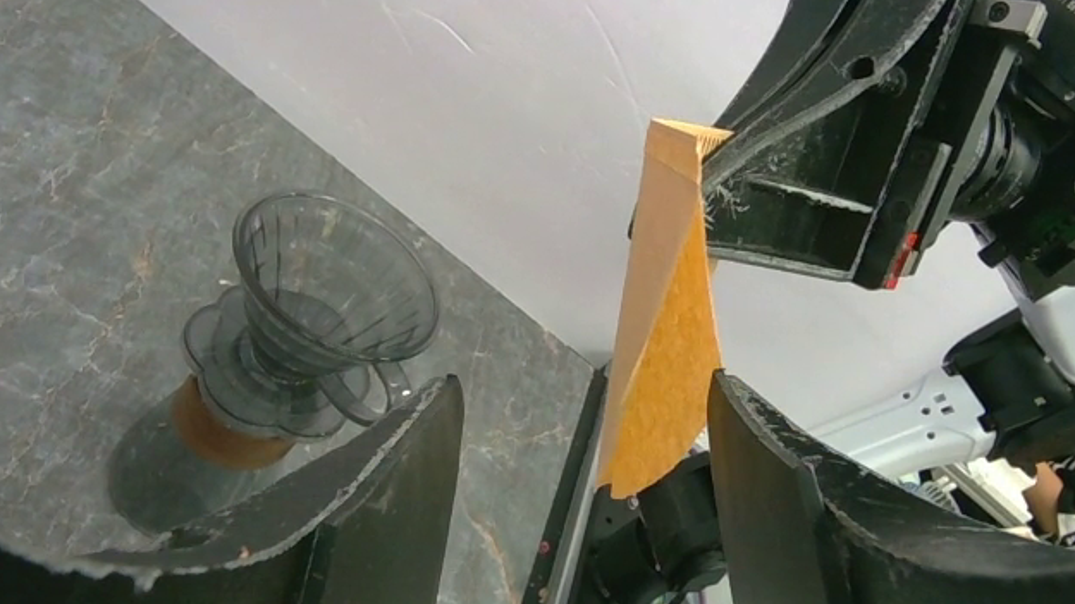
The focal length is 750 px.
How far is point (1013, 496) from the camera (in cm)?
130.5
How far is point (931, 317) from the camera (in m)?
0.80
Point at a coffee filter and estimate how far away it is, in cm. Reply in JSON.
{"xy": [668, 320], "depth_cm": 19.2}
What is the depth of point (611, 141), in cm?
75.9
